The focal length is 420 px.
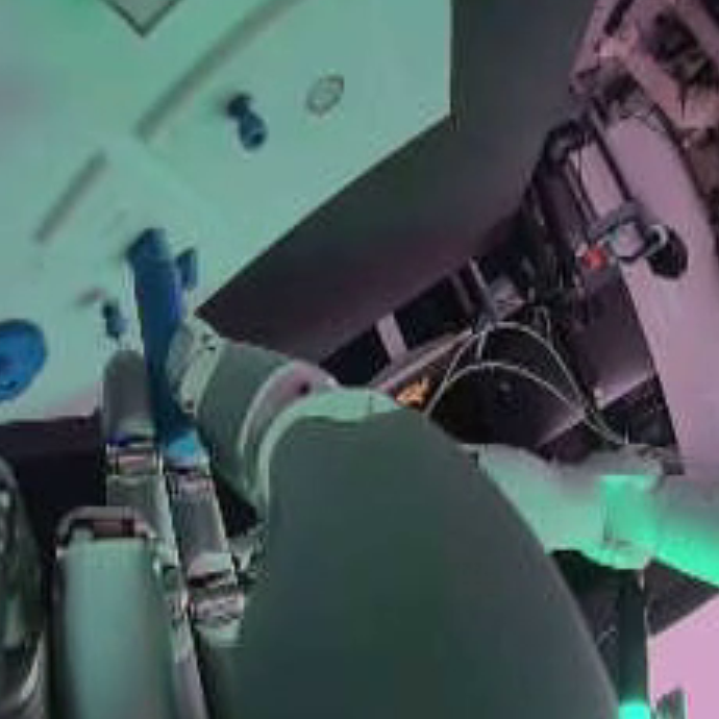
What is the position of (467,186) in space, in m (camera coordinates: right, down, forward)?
(0.119, -0.155, 0.458)

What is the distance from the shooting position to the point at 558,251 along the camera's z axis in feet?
2.159

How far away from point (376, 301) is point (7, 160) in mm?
541

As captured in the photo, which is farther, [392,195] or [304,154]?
[392,195]

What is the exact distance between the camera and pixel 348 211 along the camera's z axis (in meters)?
0.361

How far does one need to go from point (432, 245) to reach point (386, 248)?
0.343ft

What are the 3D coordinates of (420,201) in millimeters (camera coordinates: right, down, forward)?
(63, -130, 430)

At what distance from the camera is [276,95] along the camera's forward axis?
7.93 inches

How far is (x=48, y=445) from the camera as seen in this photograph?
348 mm

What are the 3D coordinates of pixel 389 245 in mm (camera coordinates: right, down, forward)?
(35, -104, 485)

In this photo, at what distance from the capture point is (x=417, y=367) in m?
1.737

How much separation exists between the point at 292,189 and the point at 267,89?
0.091 m

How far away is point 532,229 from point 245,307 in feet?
1.534

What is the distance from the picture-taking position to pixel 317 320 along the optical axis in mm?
561

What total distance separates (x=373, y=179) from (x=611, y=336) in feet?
5.001

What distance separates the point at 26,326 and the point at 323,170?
0.208 metres

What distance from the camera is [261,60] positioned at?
179mm

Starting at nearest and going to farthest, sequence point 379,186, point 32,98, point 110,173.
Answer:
point 32,98
point 110,173
point 379,186

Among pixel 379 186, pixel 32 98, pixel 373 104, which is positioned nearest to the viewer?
pixel 32 98

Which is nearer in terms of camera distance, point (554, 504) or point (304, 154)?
point (304, 154)

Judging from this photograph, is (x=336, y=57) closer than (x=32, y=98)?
No

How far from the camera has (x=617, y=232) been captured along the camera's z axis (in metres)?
1.420

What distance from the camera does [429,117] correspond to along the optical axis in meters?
0.307
